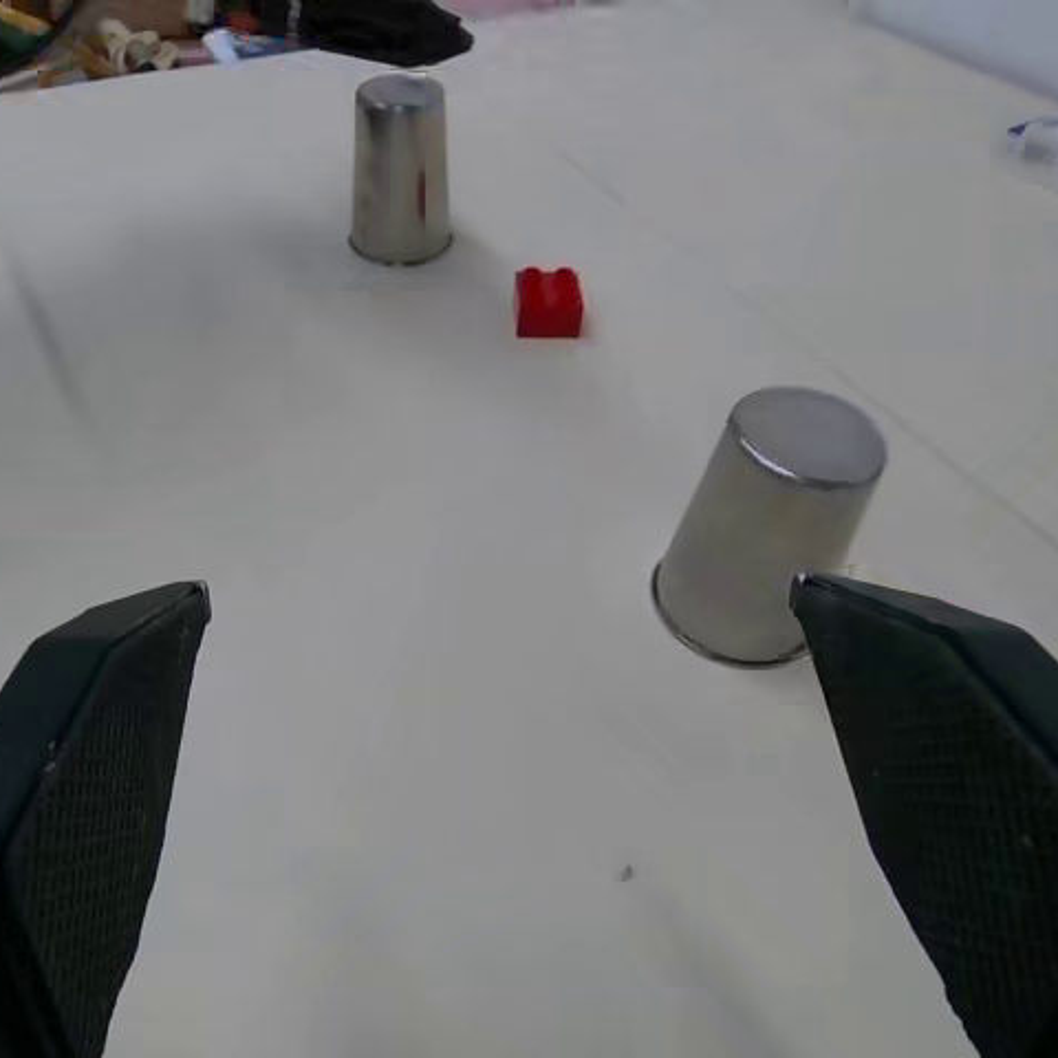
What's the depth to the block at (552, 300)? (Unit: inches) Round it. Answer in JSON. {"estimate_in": 16}
